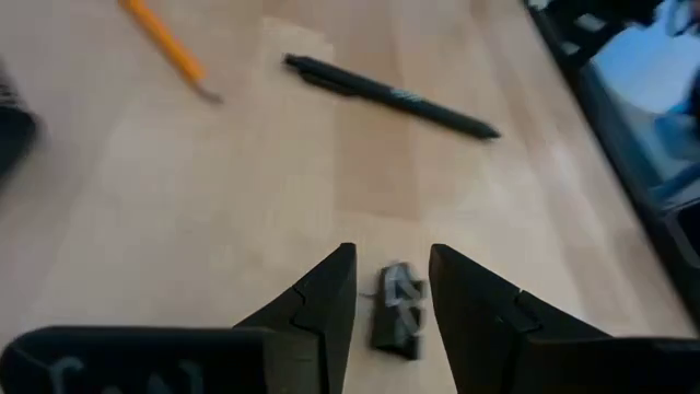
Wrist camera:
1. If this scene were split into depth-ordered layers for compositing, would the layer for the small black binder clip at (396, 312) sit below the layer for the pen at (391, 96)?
No
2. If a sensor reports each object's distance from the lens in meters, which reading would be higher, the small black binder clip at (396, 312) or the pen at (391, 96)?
The pen
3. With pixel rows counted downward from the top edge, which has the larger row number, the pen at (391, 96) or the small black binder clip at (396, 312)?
The small black binder clip
